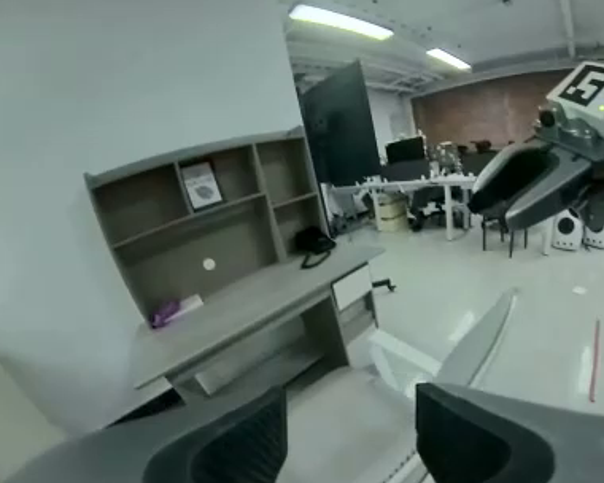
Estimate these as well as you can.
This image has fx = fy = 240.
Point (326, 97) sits 150.7 cm from the camera.
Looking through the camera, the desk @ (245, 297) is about 90.4 cm away.
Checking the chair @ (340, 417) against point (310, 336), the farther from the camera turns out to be point (310, 336).
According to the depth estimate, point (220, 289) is 106.2 cm from the camera.
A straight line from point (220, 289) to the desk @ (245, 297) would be 22.0 cm long.
